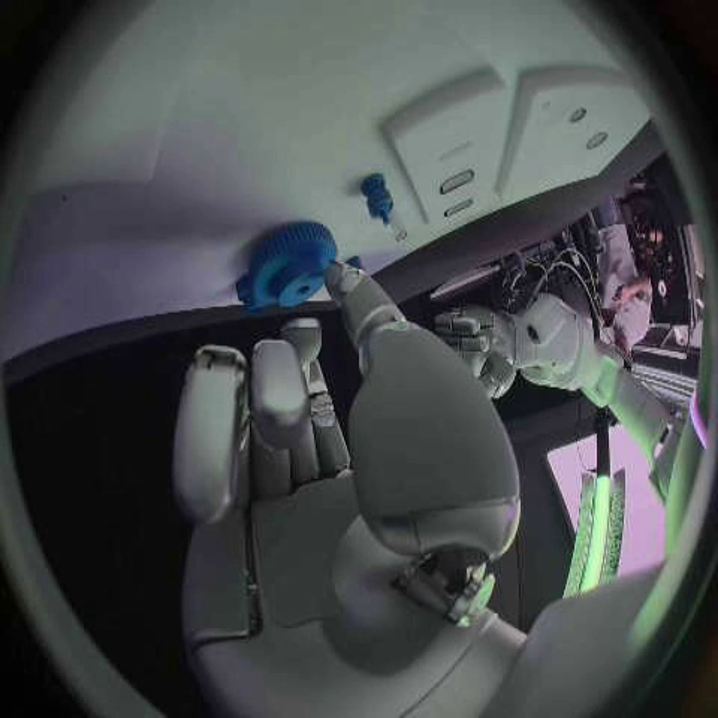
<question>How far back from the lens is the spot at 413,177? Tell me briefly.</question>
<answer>Estimated at 3.4 inches.</answer>
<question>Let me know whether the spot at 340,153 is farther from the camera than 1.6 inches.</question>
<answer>Yes</answer>
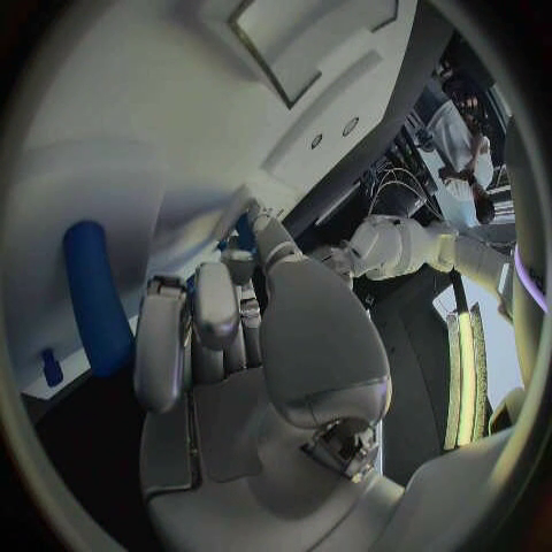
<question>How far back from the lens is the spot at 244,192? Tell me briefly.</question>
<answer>Estimated at 4.4 inches.</answer>
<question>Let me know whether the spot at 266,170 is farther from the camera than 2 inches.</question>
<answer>Yes</answer>
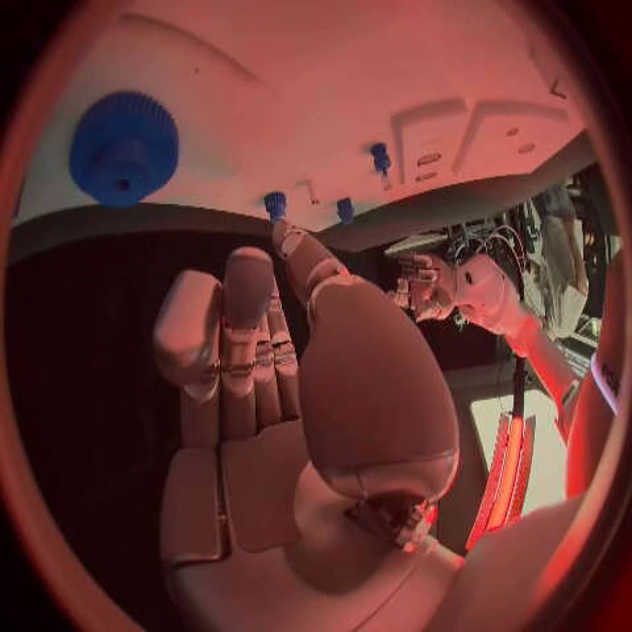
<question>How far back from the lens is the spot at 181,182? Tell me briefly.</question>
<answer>Estimated at 3.6 inches.</answer>
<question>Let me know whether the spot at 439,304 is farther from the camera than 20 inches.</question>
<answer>No</answer>
